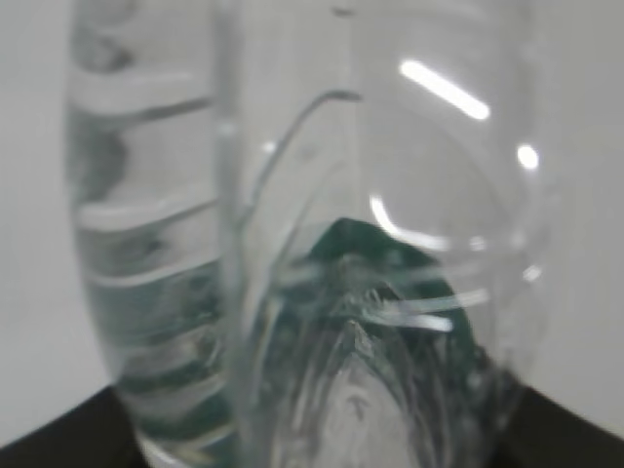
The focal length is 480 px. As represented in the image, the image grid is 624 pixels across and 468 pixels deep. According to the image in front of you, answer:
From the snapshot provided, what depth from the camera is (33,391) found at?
1.171 ft

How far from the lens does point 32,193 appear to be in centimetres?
35.3

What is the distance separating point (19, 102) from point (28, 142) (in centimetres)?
2.8

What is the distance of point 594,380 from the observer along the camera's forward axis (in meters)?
0.295

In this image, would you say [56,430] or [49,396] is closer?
[56,430]

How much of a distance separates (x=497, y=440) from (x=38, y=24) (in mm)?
406

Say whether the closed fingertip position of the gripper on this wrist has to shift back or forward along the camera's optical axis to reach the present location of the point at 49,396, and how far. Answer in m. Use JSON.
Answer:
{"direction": "forward", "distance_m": 0.243}

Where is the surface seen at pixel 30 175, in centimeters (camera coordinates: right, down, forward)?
(-20.6, -3.0, 35.1)

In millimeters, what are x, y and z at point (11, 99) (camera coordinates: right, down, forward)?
(-209, -80, 332)

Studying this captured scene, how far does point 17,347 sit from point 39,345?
0.017 meters

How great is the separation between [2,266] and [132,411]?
316 millimetres

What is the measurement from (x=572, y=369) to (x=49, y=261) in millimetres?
373

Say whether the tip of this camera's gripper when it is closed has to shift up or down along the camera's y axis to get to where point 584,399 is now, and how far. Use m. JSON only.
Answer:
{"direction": "down", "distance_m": 0.087}

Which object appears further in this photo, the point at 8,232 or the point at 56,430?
the point at 8,232

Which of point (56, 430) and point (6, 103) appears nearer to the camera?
point (56, 430)

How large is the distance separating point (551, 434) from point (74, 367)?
15.03 inches

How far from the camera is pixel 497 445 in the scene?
0.211 feet

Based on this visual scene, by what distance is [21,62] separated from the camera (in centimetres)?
34.0

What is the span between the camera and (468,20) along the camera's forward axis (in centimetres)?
35.1

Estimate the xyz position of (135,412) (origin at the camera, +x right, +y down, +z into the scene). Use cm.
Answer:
(-2.7, 3.0, 7.4)

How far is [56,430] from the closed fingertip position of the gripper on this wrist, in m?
0.064

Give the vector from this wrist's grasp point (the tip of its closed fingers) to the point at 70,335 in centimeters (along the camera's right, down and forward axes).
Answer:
(-18.5, 6.6, 24.8)

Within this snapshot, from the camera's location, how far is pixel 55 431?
0.222 ft

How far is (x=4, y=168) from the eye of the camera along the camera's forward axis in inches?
12.84

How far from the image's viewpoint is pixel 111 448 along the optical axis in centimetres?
6.2
